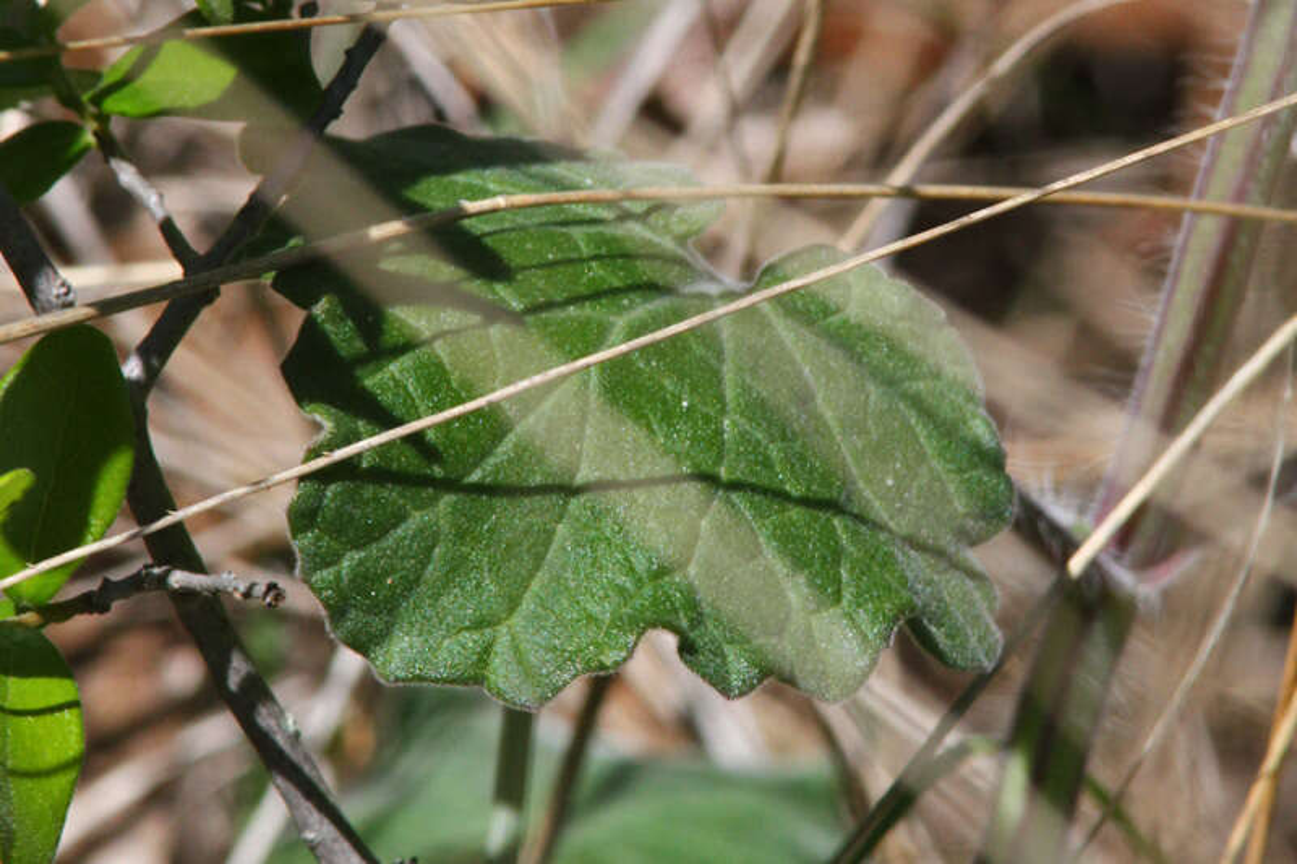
the surface at (811, 389) depth estimate (millimetres) ... 177
3D dist the surface at (811, 389) to the small green leaflet at (624, 451) (millimetres) ... 20
estimated 3D distance, the surface at (884, 509) to the surface at (869, 456) (millimetres) ... 5
the small green leaflet at (624, 451) distance from viewpoint (millimetres) ... 167
sensor-to-surface at (23, 151) distance (millimetres) ... 175
distance camera to the surface at (869, 456) (millimetres) ... 176
